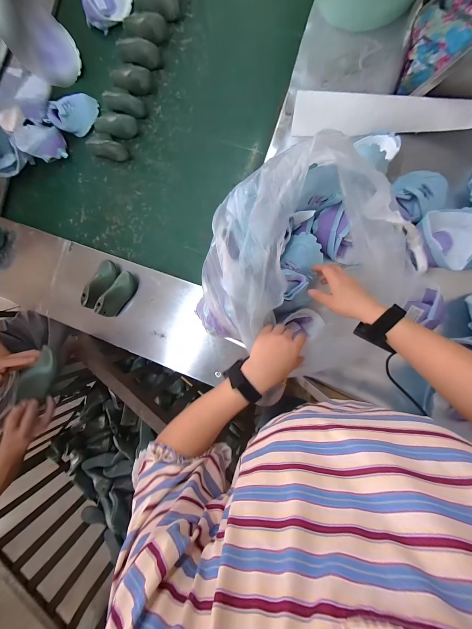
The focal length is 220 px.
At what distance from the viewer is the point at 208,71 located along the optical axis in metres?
0.630

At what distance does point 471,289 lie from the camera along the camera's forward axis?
507 mm

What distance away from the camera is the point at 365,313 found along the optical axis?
0.344m

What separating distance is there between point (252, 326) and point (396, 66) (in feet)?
2.321

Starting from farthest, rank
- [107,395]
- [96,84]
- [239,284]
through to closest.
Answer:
1. [107,395]
2. [96,84]
3. [239,284]

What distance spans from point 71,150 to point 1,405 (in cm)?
81.4

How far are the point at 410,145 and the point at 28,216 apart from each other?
1.114 m

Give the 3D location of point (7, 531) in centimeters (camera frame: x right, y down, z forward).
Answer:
(-80.1, 76.1, 78.3)

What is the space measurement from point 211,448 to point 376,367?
1.259ft

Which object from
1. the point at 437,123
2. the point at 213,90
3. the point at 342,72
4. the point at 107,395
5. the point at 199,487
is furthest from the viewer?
the point at 107,395

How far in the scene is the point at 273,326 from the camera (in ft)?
1.347

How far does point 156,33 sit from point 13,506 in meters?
1.654

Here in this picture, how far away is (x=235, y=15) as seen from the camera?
61.7 cm

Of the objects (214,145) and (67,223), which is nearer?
(214,145)

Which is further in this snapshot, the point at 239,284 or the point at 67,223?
the point at 67,223

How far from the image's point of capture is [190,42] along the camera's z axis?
63.7 centimetres

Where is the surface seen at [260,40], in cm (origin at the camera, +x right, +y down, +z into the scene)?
(6.6, -73.5, 59.9)

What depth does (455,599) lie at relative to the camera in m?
0.127

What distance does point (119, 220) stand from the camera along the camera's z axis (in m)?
0.674

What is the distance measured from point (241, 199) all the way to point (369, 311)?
0.272 meters

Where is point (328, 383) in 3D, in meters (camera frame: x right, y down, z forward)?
(0.214, 0.159, 0.517)

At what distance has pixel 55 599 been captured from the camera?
0.717m

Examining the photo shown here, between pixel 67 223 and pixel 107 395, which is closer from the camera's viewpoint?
pixel 67 223
